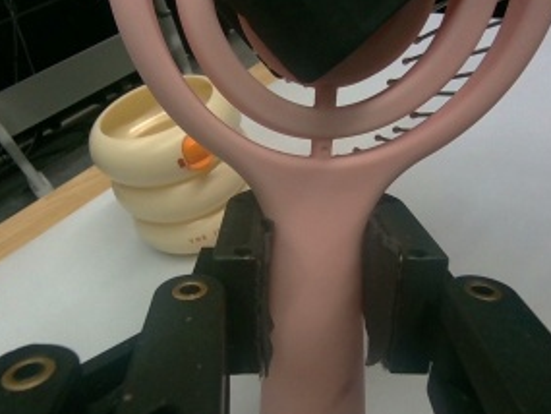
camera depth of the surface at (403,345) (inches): 3.1
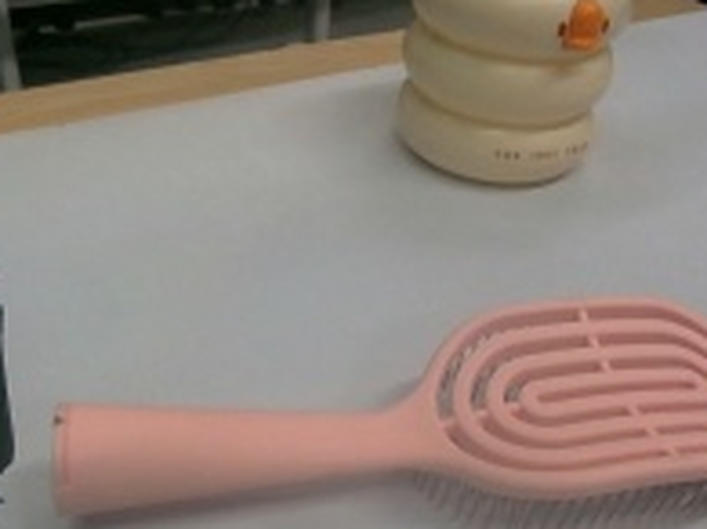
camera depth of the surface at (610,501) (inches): 9.5
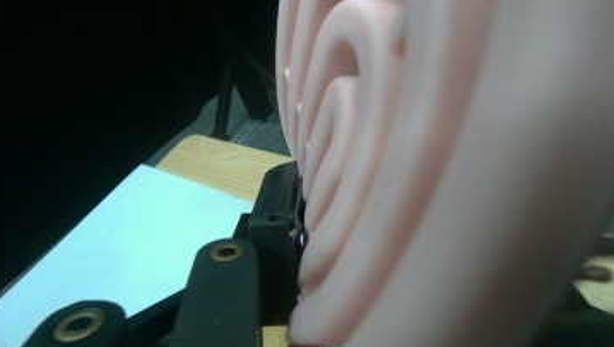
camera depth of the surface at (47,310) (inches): 16.7
